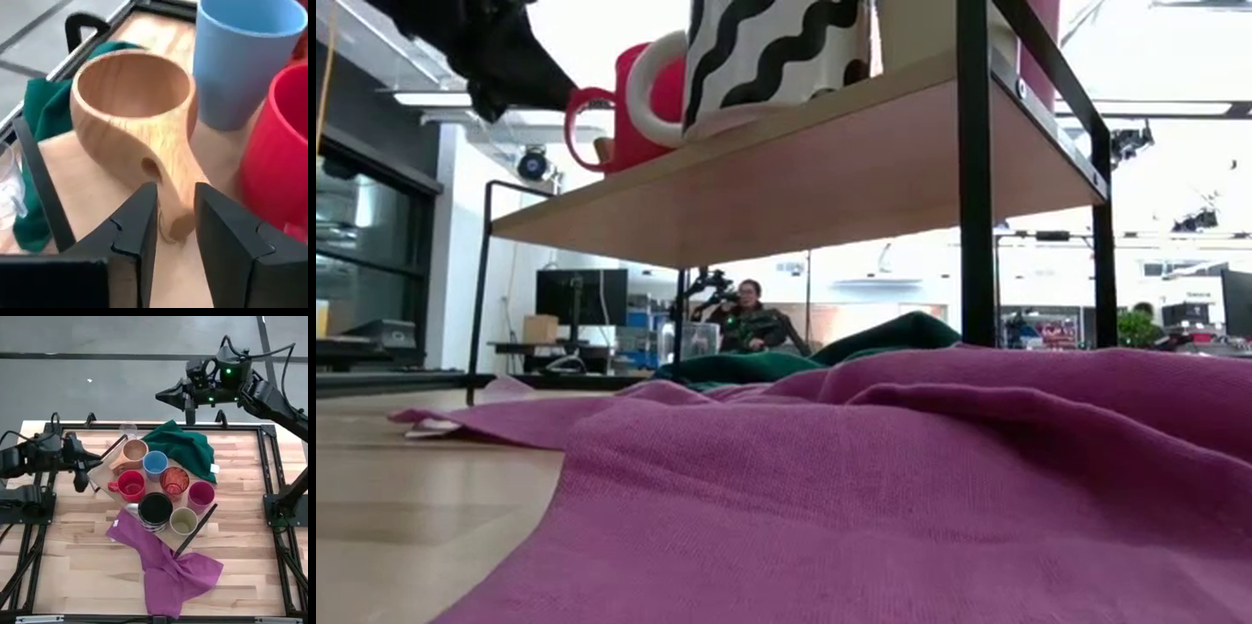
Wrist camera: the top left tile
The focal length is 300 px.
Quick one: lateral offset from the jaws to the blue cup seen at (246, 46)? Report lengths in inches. right by 2.0 inches
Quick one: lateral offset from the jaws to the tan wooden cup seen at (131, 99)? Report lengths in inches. left by 1.2 inches
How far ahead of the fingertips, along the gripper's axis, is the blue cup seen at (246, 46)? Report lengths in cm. about 10.8 centimetres
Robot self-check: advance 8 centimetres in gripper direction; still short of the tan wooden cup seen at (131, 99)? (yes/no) yes
